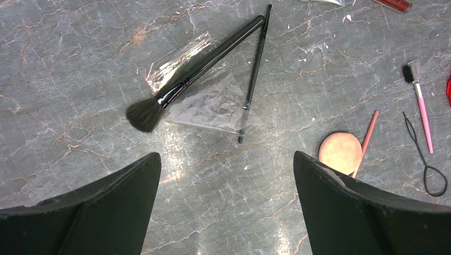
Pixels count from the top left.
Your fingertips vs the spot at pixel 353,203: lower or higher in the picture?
Higher
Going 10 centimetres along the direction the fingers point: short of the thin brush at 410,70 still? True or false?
True
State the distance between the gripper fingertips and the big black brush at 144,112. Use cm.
Approx. 14.3 centimetres
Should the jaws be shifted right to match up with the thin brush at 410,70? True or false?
True
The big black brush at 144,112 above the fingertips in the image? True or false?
True
